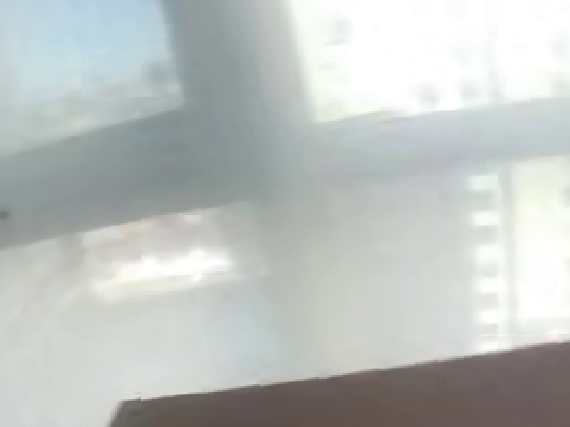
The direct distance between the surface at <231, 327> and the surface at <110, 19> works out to 373 mm.
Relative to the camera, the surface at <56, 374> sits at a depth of 764 mm.
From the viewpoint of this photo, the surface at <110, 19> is 651 mm away.
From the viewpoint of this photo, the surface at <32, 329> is 751 mm away.
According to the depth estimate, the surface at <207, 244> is 708 mm from the camera.
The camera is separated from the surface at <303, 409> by 534 mm.
